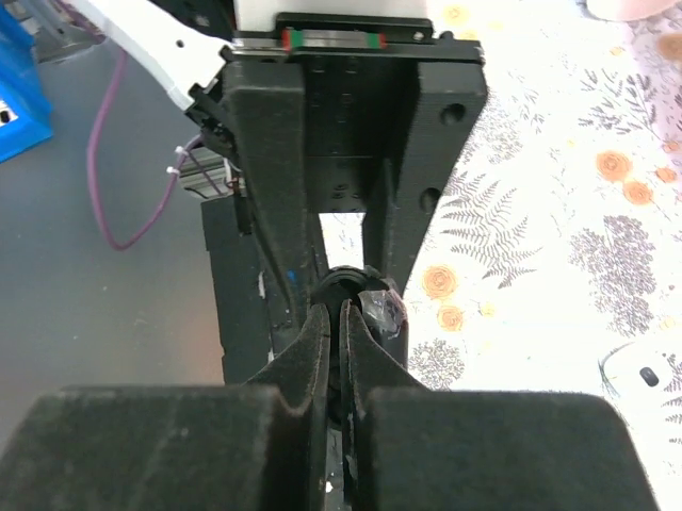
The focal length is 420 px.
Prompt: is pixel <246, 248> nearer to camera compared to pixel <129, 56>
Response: yes

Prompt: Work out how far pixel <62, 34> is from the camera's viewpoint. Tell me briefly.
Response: Maybe 605 millimeters.

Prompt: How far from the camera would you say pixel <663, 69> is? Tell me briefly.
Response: Depth: 491 millimeters.

